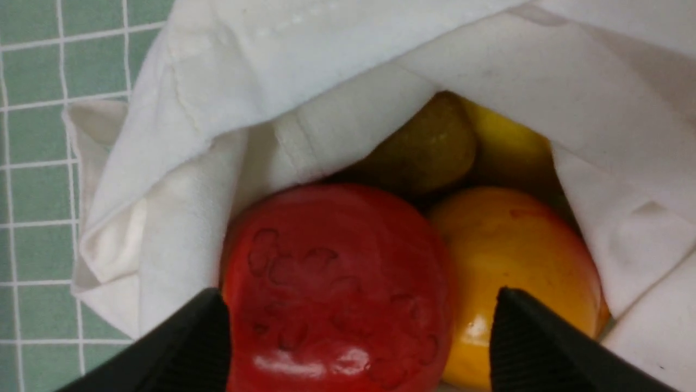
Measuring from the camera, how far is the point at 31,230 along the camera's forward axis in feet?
1.097

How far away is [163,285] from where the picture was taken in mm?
143

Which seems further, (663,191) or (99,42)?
(99,42)

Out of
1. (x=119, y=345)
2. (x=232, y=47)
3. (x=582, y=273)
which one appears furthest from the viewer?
(x=119, y=345)

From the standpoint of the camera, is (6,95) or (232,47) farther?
(6,95)

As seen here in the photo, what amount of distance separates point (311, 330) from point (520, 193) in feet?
0.317

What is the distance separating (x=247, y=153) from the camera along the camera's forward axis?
6.10 inches

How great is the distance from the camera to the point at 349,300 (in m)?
0.130

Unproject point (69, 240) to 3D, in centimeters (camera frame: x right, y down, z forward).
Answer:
(-18.6, 2.6, 32.7)

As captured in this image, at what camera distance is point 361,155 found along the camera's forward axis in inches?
6.24

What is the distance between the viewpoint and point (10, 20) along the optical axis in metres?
0.339

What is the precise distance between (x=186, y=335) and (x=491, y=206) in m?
0.115

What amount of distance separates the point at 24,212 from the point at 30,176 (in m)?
0.025

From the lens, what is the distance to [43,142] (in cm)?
33.2

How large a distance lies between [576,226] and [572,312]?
0.034 metres

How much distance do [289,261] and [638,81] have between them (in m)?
0.105

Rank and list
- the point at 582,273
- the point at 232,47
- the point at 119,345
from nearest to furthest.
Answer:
the point at 232,47 → the point at 582,273 → the point at 119,345

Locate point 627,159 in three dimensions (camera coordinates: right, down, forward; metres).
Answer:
(0.079, -0.012, 0.141)

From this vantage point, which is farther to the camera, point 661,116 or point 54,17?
point 54,17

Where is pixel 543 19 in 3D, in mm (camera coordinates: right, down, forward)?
(50, -48, 129)

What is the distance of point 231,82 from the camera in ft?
0.411

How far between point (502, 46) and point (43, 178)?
319 millimetres

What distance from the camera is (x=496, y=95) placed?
0.458ft
